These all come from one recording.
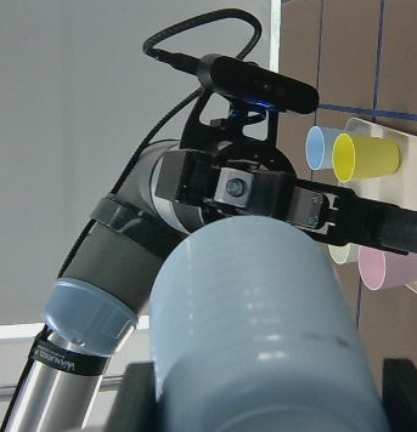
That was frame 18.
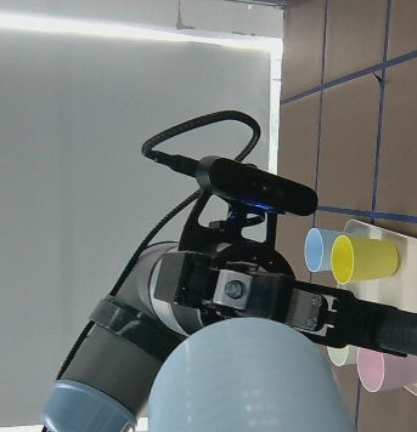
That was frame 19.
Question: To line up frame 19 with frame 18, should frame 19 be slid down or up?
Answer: up

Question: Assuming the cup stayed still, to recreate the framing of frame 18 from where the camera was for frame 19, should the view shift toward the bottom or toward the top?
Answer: toward the bottom

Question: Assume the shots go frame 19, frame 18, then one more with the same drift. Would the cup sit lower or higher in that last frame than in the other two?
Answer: higher

